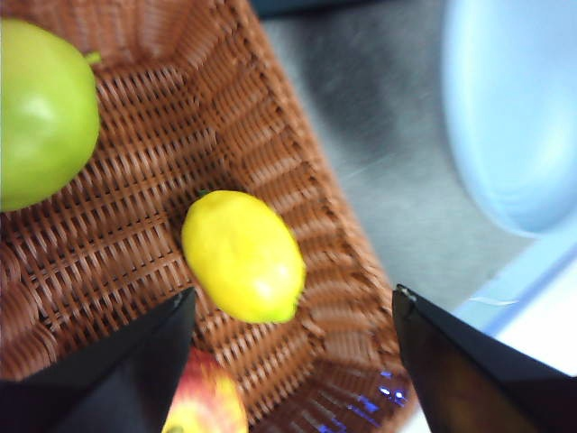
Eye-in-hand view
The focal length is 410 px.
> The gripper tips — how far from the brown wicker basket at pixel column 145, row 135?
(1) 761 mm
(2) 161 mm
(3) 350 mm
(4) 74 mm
2
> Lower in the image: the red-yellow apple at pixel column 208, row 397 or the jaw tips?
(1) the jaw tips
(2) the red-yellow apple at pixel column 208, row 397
2
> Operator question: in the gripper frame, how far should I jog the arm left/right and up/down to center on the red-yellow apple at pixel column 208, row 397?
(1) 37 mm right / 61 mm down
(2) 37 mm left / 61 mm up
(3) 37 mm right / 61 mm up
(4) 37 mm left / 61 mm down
4
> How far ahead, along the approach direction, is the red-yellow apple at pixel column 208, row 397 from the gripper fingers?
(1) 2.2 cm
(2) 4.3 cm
1
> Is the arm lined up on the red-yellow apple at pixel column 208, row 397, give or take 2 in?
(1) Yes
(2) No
2
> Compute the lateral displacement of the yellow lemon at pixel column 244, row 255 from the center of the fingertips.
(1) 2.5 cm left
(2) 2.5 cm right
1
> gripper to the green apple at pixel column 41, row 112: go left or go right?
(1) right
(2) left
2
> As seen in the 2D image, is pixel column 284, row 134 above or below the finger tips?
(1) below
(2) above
2
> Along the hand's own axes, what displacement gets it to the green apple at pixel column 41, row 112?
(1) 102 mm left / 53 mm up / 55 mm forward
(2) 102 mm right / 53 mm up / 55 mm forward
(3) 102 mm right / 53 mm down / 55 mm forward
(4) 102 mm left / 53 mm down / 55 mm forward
1
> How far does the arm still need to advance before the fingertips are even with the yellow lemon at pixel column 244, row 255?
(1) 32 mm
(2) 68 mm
2
